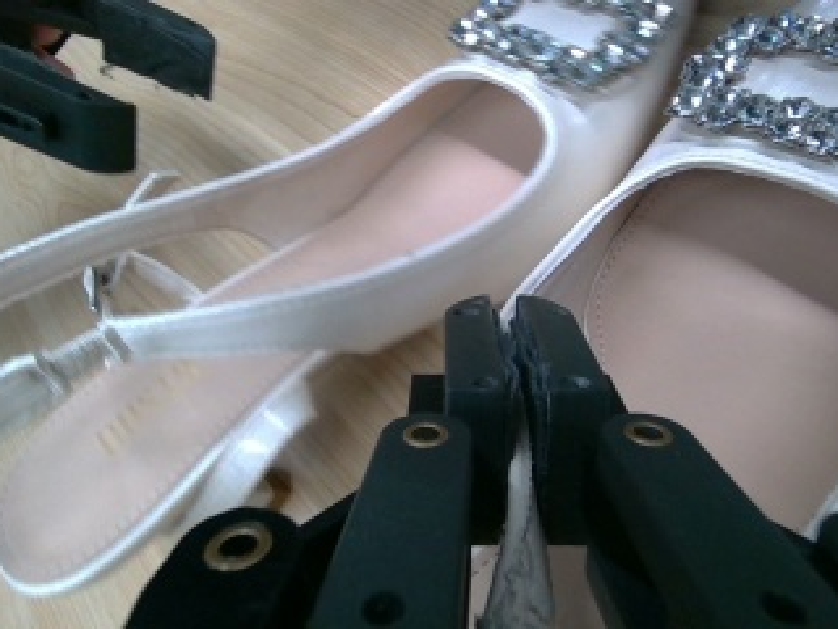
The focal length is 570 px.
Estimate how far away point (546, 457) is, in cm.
7.9
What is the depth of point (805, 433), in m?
0.130
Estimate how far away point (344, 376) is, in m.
0.192
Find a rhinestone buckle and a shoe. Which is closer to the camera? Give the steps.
Rhinestone buckle: pixel (572, 66), depth ≈ 14.1 cm
Shoe: pixel (409, 216), depth ≈ 18.2 cm
Compare the depths: 14.1 < 18.2
Answer: rhinestone buckle
